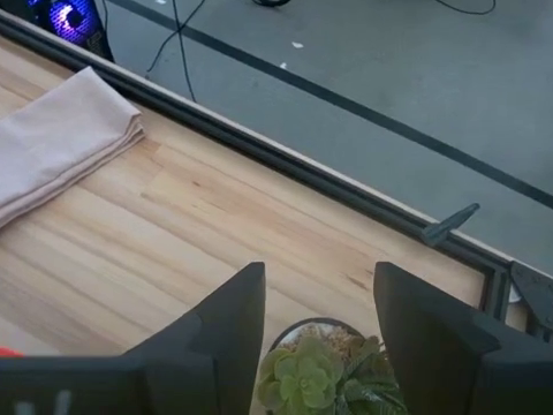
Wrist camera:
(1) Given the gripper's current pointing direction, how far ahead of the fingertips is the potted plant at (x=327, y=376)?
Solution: I'd say 12.5 cm.
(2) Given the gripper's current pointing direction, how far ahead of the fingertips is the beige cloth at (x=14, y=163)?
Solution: I'd say 29.3 cm.
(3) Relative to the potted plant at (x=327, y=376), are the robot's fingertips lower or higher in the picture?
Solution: The robot's fingertips are higher in the picture.
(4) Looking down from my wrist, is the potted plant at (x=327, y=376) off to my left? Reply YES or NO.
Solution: NO.
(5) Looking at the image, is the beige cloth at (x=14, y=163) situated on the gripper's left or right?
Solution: Going by the photo, left.
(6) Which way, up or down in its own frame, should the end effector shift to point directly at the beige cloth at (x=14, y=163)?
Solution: It's down.
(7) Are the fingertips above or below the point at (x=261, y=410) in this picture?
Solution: In the picture, the fingertips are above the point at (x=261, y=410).
